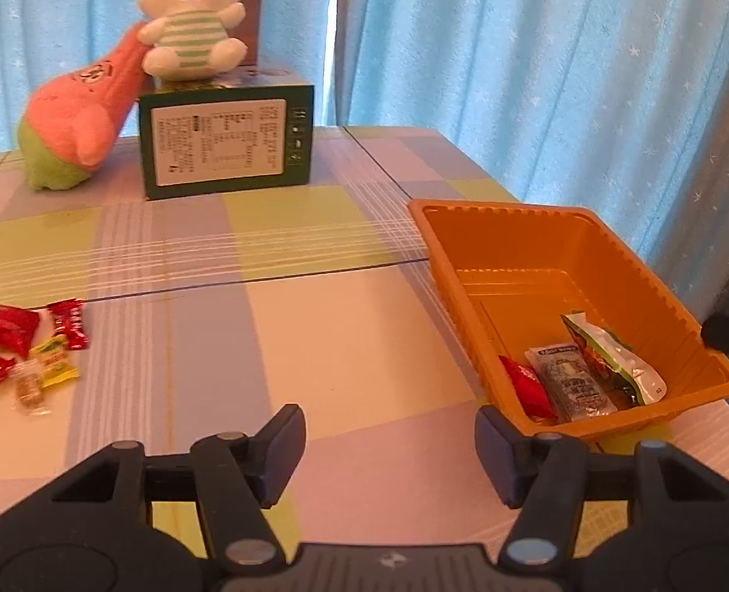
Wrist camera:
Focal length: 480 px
camera to pixel [456, 101] distance pls
Measure in cm. 84.3 centimetres
Need depth of pixel [716, 128] from the camera. Measure in cm. 85.6 centimetres
What is the depth value of pixel [470, 179]? Measure in cm. 66.3 centimetres
Pixel [503, 267] — depth? Measure in cm. 48.2 centimetres
Say how far pixel [503, 267] is from pixel [456, 101]. Measure in cm. 49.5 centimetres
